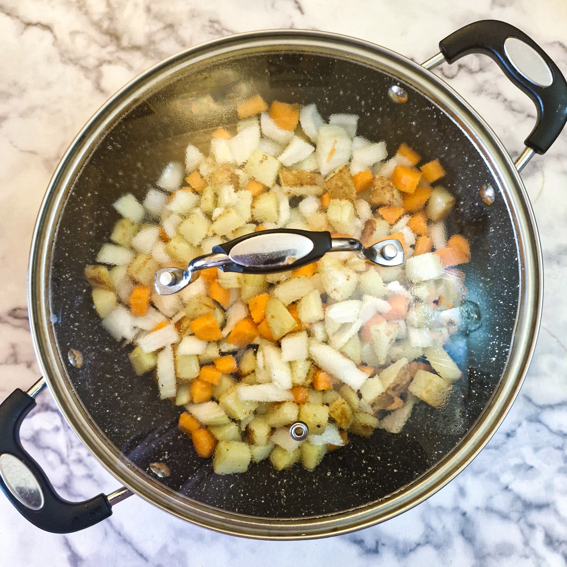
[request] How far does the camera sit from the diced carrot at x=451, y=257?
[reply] Around 18.0 in
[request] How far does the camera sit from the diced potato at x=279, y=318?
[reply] Around 17.1 in
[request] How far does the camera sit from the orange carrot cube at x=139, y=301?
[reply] Around 17.8 in
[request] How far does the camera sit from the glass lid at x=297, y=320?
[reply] Around 17.1 in
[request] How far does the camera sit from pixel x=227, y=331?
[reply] Around 17.5 in
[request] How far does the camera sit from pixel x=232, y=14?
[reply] Around 23.1 in
